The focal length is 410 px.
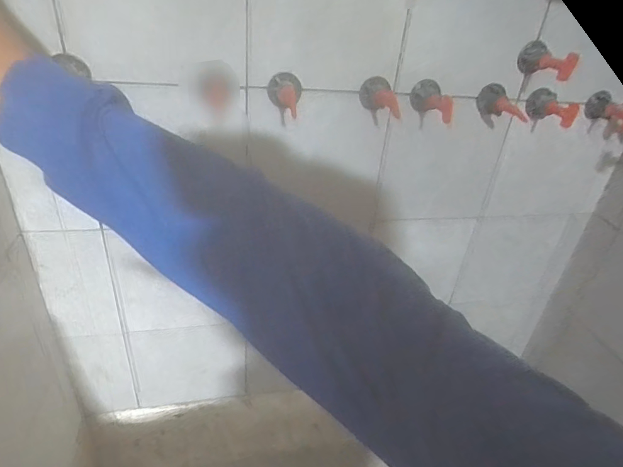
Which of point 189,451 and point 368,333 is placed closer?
point 368,333

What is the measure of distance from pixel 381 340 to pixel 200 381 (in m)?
0.433

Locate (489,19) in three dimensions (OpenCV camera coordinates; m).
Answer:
(0.184, -0.220, 0.421)

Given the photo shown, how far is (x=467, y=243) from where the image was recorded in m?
0.563

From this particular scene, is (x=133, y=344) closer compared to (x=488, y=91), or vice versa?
(x=488, y=91)

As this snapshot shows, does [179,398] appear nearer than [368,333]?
No

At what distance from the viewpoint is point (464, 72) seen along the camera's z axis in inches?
17.77

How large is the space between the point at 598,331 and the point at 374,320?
49.8 cm

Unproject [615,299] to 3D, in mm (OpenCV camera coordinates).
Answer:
(401, 87, 539)

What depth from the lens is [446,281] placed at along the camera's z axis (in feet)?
1.918

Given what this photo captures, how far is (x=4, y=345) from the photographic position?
368 mm

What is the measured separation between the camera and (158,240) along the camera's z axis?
0.767ft

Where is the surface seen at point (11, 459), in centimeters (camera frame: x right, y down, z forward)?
(-26.8, 20.2, 36.5)

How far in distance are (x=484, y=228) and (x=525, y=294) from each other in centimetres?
16.2

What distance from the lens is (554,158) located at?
0.531 metres

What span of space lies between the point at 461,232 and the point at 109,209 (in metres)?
0.454

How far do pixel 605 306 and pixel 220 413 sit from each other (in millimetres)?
580

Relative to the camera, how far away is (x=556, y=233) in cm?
57.7

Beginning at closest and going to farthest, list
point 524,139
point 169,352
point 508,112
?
point 508,112, point 524,139, point 169,352

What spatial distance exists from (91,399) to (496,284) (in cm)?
59.7

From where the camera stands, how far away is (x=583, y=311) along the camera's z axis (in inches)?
22.92

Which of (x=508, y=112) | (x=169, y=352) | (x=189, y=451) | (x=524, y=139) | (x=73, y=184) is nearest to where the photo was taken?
(x=73, y=184)

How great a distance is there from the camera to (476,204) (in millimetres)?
530
